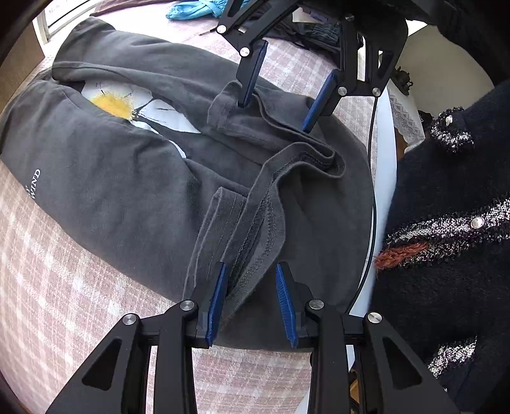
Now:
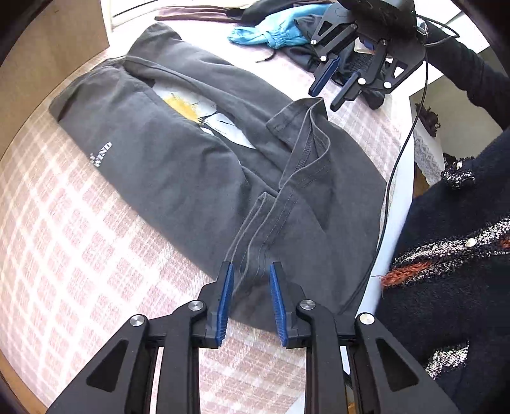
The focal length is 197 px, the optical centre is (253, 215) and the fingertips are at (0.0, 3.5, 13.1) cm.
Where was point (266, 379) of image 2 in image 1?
[266, 388]
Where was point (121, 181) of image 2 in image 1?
[55, 207]
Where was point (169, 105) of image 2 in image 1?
[96, 105]
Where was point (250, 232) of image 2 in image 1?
[212, 239]
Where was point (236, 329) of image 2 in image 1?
[219, 349]
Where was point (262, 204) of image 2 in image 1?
[220, 203]
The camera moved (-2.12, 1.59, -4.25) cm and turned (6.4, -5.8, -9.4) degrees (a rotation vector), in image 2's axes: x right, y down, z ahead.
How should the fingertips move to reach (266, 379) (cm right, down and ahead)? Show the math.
In image 1: (266, 388)
Lens distortion: too large to triangulate
Estimated depth ~ 18.0 cm
Right of the camera ~ 1.7 cm
Down from the camera ~ 20.4 cm
From the fingertips = (right, down, depth) - fingertips = (1.7, 20.4, 18.0) - (0.0, 3.5, 13.1) = (1.7, 16.9, 4.9) cm
Would the fingertips close on that exact spot? no
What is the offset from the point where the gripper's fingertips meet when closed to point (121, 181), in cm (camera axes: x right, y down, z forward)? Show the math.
In image 1: (55, 207)
Lens distortion: too large to triangulate
Estimated depth ~ 17.0 cm
Right of the camera ~ -13.8 cm
Down from the camera ~ -3.6 cm
From the fingertips = (right, down, depth) - fingertips = (-13.8, -3.6, 17.0) - (0.0, 3.5, 13.1) = (-13.8, -7.1, 3.9) cm
Would the fingertips close on that exact spot? no
